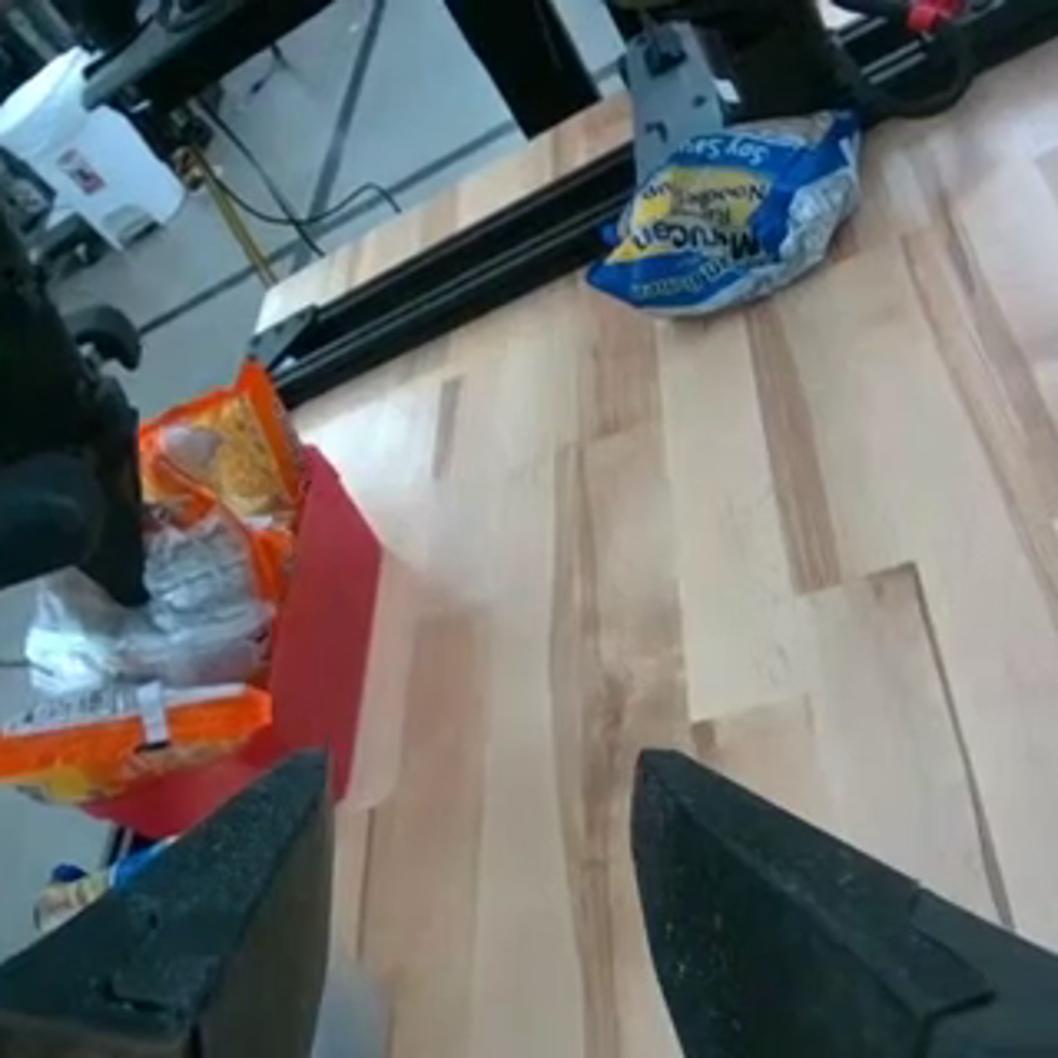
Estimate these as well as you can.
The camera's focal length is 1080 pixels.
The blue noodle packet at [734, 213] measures 12 centimetres across.
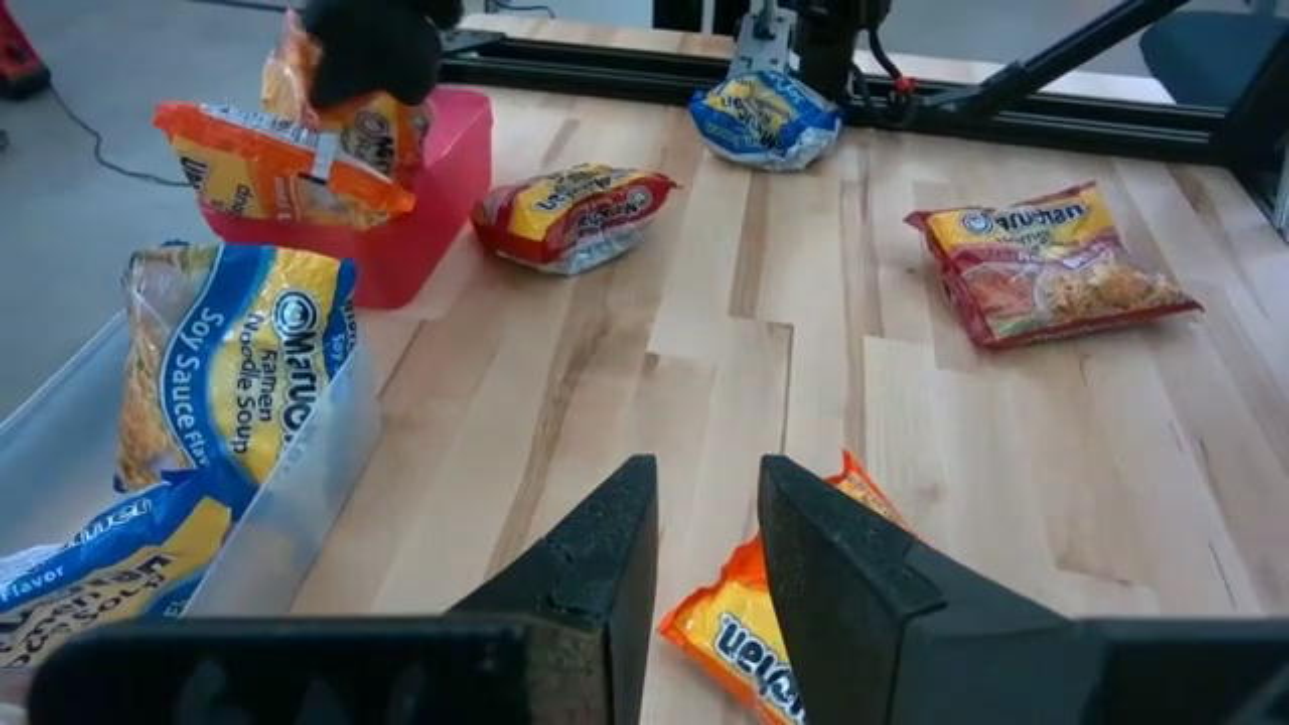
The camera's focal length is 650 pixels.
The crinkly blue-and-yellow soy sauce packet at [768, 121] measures 12 centimetres across.
